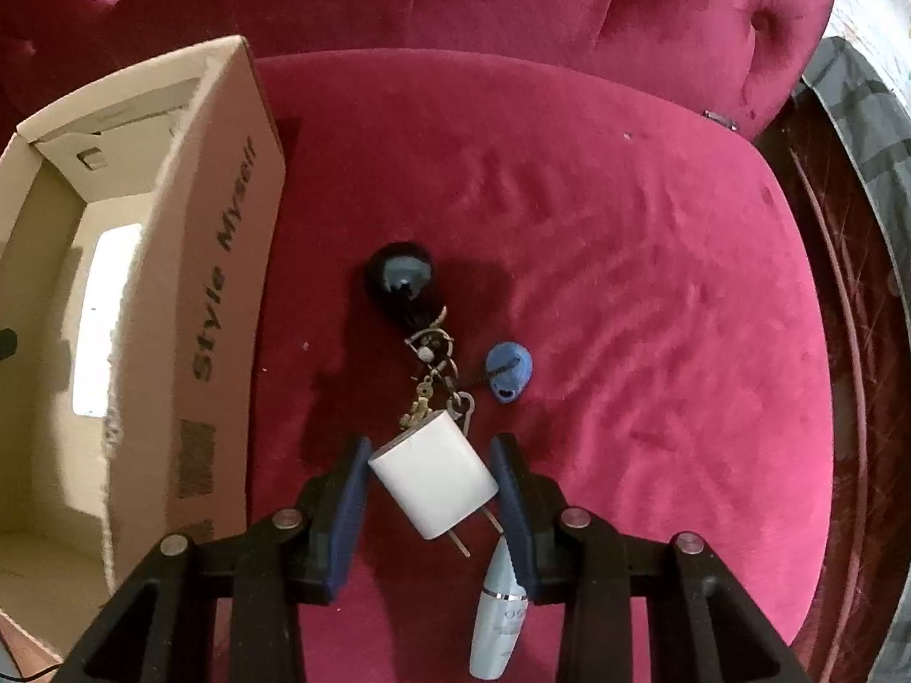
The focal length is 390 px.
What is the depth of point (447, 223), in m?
0.235
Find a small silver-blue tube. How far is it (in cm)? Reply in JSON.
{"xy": [495, 613], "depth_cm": 16.6}
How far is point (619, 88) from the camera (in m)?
0.296
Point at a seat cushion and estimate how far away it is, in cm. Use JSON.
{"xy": [630, 282], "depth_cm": 23.1}
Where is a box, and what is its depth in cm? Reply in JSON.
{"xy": [216, 296], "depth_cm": 15.7}
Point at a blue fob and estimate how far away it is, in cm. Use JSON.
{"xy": [508, 372], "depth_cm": 21.2}
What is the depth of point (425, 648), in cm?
17.2
